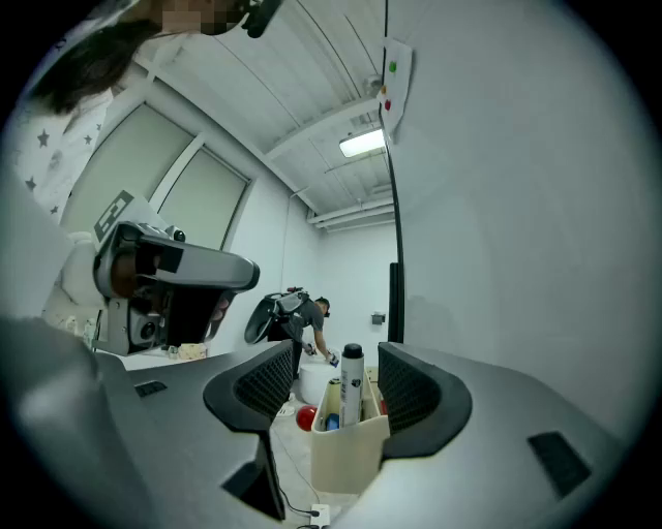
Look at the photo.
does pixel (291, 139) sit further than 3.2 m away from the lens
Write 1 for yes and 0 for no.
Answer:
0
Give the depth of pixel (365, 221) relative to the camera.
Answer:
Pixel (365, 221) has a depth from the camera of 2.51 m.
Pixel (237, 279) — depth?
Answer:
In this image, the depth of pixel (237, 279) is roughly 0.12 m.
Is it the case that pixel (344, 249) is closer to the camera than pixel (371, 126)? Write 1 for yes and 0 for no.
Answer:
0
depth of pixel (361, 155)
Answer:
The distance from the camera to pixel (361, 155) is 1.66 m.
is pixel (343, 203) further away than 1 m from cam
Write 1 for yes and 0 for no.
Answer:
1
